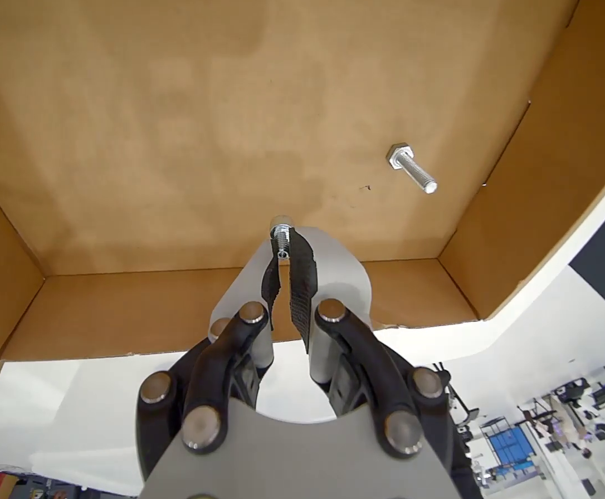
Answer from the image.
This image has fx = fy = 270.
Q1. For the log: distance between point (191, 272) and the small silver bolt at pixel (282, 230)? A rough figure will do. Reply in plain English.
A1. That's roughly 11 cm.

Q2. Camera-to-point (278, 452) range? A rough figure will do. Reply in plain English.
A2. Estimated at 5 cm.

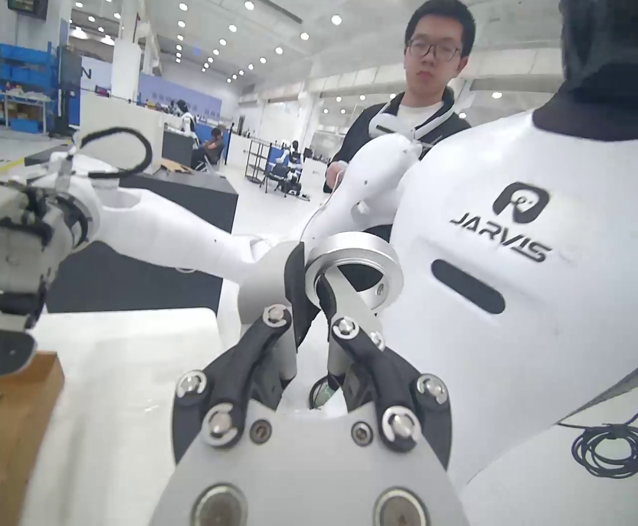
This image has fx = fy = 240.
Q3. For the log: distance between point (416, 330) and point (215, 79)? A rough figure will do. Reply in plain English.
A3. That's roughly 809 cm.

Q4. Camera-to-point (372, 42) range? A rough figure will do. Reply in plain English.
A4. Estimated at 473 cm.

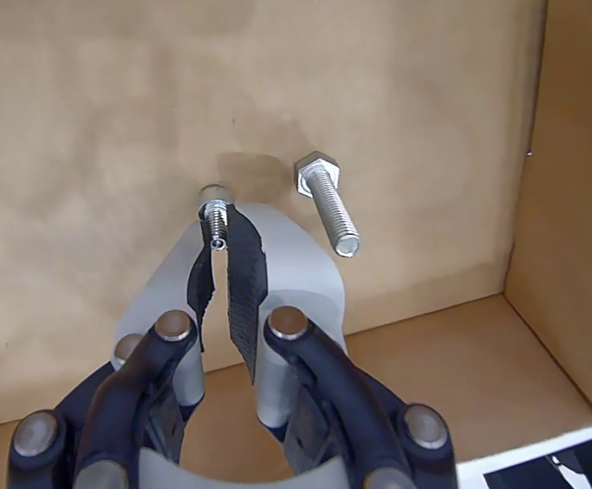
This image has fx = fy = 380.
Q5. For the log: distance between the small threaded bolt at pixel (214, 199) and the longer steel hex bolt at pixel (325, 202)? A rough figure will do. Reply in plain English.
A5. That's roughly 4 cm.

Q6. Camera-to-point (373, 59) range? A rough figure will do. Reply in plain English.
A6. Estimated at 11 cm.

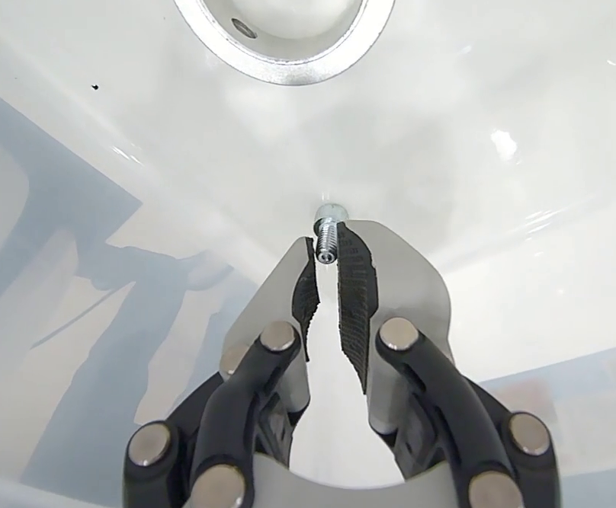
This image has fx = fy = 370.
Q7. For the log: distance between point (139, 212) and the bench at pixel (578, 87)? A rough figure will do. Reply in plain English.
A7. That's roughly 15 cm.

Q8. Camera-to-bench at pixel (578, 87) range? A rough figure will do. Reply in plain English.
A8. Estimated at 9 cm.

